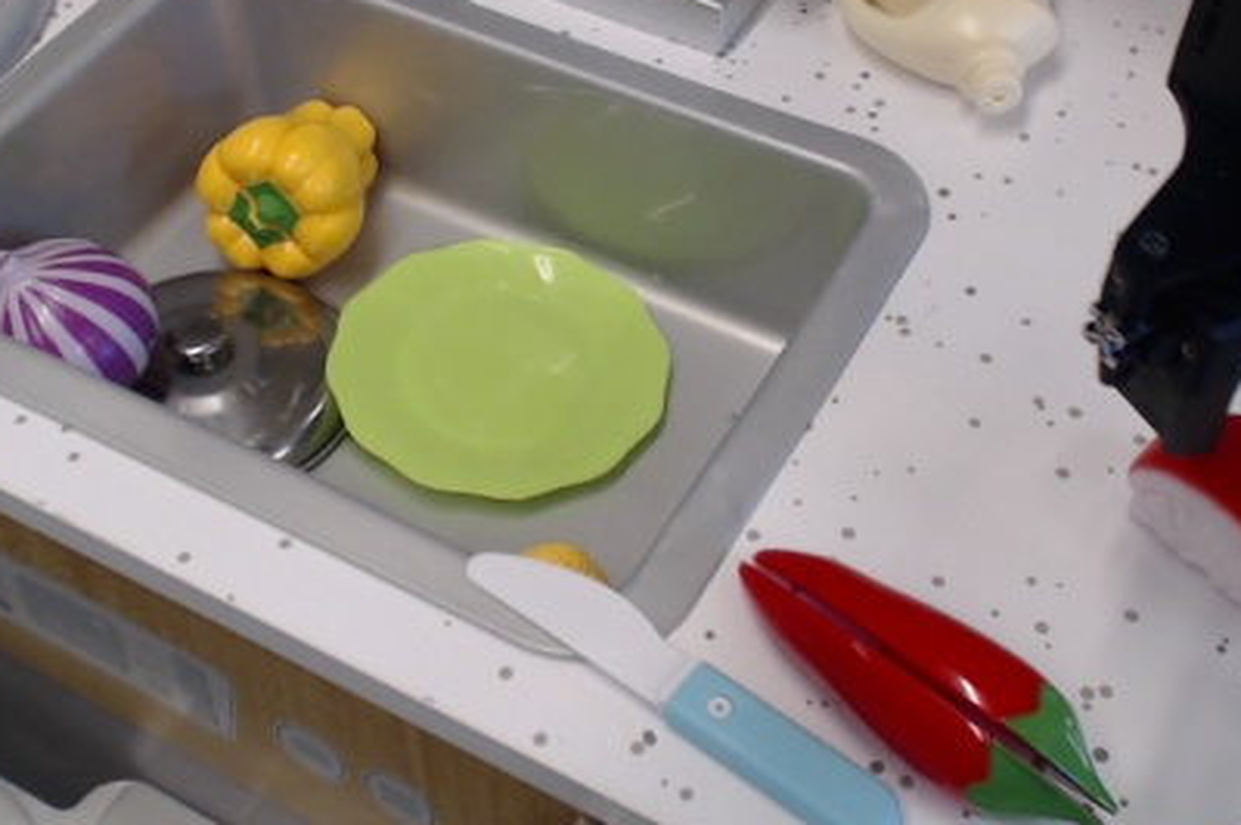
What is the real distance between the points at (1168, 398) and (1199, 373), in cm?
1.4
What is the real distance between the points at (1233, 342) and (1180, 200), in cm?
2.8
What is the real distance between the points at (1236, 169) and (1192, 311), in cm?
2.8
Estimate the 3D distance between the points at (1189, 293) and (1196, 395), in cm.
2.3
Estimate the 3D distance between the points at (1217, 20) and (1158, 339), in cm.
6.0
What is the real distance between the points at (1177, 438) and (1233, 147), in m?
0.060
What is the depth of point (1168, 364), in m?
0.354
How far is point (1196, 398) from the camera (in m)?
0.354
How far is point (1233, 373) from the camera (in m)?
0.354
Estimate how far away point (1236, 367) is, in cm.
35.3
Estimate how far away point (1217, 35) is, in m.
0.345
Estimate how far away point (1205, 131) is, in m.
0.350
